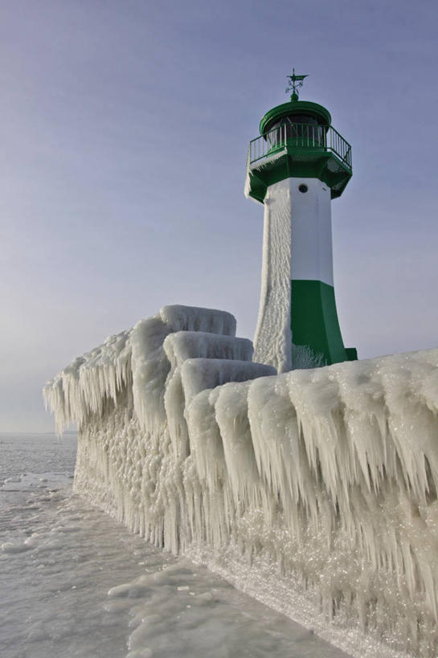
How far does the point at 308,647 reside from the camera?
7.75ft

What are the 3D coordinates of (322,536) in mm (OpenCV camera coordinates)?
(691, 1381, 2525)

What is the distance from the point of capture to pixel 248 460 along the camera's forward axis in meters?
2.72

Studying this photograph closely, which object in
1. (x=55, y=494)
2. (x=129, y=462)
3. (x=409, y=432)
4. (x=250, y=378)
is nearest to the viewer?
(x=409, y=432)

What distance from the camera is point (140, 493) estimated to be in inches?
189

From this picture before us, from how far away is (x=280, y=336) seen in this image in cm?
1321

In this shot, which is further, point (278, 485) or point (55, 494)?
point (55, 494)

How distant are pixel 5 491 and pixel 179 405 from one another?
6364 millimetres

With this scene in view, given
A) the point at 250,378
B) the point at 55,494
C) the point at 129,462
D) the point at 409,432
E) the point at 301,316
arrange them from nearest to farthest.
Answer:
the point at 409,432
the point at 250,378
the point at 129,462
the point at 55,494
the point at 301,316

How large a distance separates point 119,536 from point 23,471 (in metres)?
8.65

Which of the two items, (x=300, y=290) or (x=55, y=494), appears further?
(x=300, y=290)

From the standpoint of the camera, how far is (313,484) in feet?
8.01

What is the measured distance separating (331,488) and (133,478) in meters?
3.44

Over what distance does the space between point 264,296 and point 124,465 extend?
9881 millimetres

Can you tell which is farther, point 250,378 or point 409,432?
point 250,378

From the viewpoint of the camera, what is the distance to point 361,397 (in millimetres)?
2021

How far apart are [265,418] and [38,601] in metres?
2.36

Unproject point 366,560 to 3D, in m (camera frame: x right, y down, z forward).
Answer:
(0.89, 1.39, 2.28)

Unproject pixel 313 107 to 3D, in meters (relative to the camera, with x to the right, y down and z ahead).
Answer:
(3.73, -8.80, 15.05)

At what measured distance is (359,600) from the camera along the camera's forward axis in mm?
2307

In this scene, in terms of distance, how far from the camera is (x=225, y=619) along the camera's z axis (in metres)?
2.67

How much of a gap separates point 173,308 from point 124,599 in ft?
11.0

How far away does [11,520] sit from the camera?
551 cm
